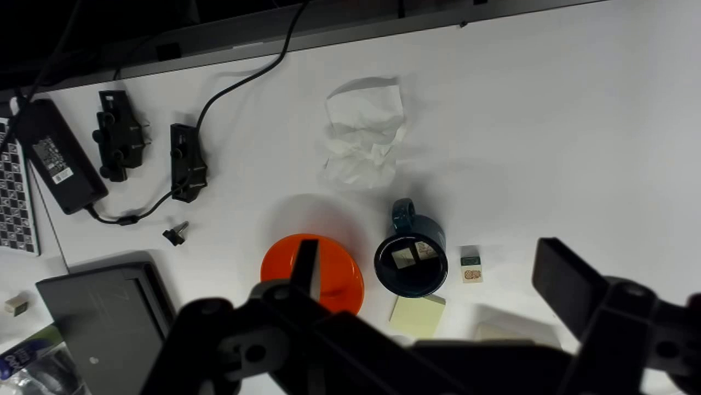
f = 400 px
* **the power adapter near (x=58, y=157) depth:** 67.1 centimeters
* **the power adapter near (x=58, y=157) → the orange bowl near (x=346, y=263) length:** 51.1 centimeters
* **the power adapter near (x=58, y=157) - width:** 9.1 centimeters
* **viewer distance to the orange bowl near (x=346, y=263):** 65.1 centimeters
